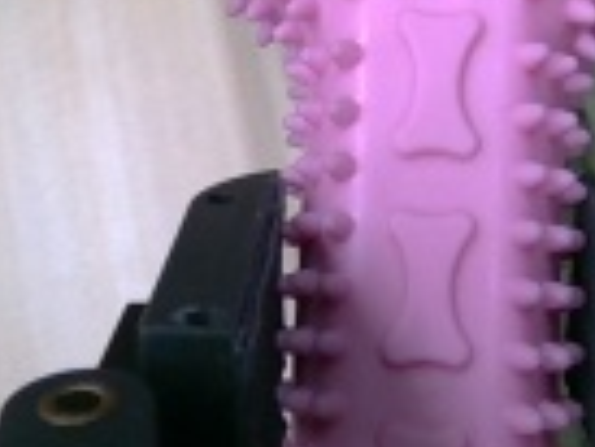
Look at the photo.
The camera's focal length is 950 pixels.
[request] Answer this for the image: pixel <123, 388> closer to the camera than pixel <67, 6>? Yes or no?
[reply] Yes
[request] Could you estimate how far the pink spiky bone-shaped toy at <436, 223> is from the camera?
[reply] Approx. 79 millimeters
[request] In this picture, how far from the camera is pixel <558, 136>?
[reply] Approx. 81 millimeters
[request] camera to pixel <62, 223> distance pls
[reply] Approx. 316 millimeters
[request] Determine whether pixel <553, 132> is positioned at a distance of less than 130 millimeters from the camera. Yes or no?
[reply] Yes
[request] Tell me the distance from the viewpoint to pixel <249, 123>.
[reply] Approx. 310 millimeters
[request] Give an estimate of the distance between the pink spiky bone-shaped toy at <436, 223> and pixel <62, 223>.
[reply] Approx. 253 millimeters
